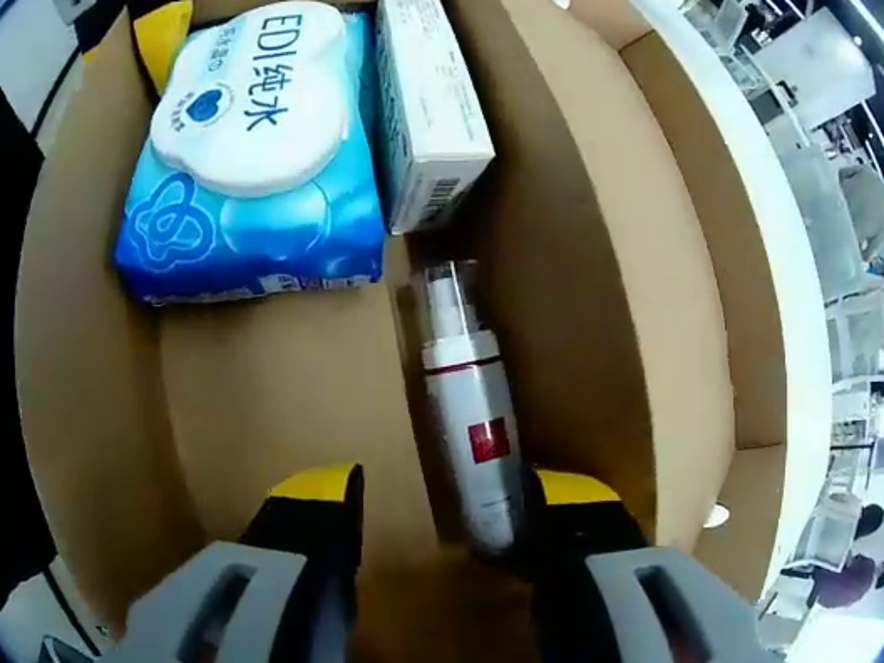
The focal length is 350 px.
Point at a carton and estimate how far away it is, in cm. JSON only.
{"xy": [166, 417], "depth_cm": 11.7}
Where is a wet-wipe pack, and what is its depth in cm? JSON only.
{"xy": [253, 195], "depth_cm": 9.4}
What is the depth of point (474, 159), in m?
0.11
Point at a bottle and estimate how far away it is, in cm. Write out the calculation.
Pixel: (461, 350)
Endpoints: (436, 417), (509, 399)
Size in the image = √((509 - 436)² + (417 - 399)²) = 75 px
Real size ≈ 2.8 cm
Depth = focal length · real size / size in the image = 350 · 2.8 / 75 = 13.1 cm
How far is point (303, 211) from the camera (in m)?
0.10
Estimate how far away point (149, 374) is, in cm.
11.0
